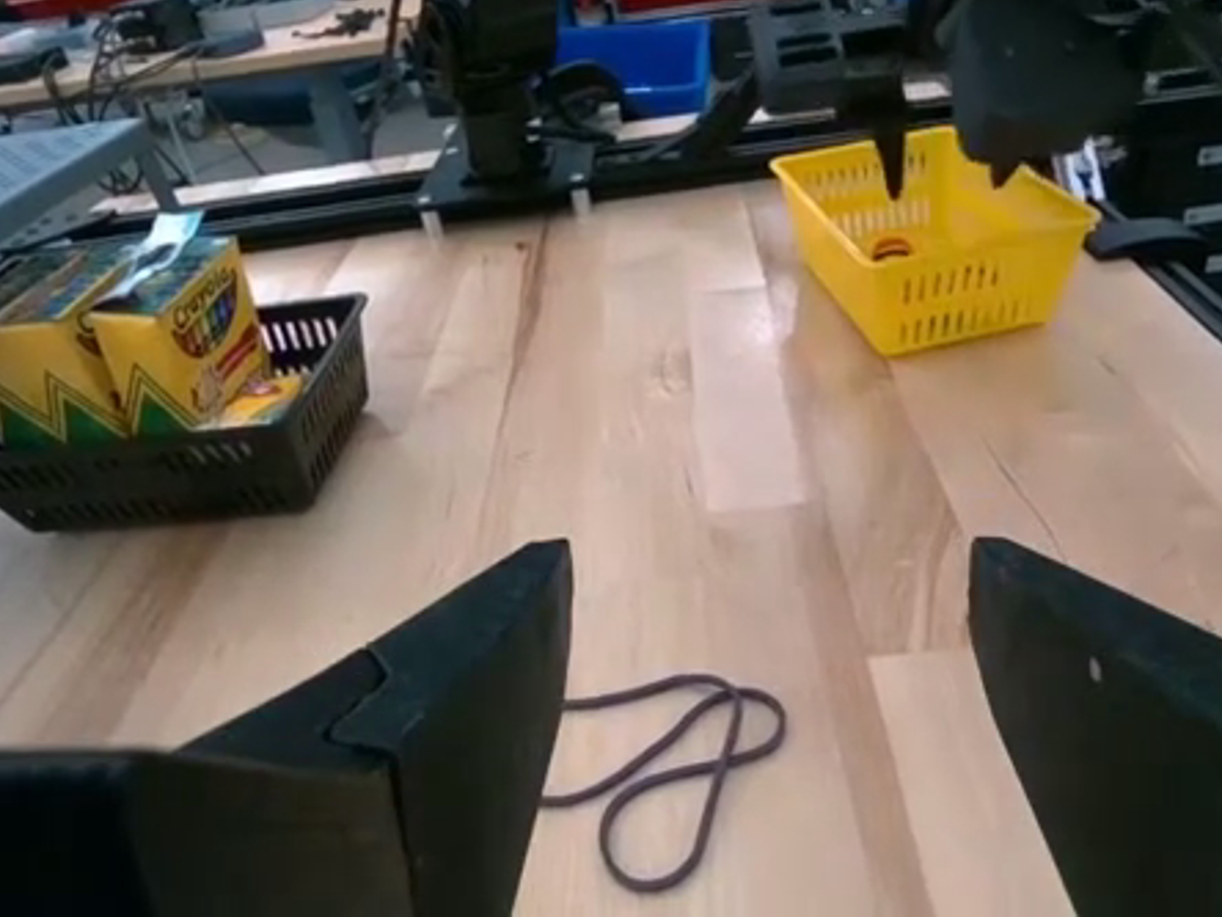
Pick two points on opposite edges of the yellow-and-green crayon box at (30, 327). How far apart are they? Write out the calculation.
Physical span ≈ 8.1 cm
Edges: (30, 257), (30, 444)
Span in pixels = 444 − 257 = 187 px
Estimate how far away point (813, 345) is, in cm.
44.4
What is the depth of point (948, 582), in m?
0.305
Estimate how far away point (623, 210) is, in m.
0.623
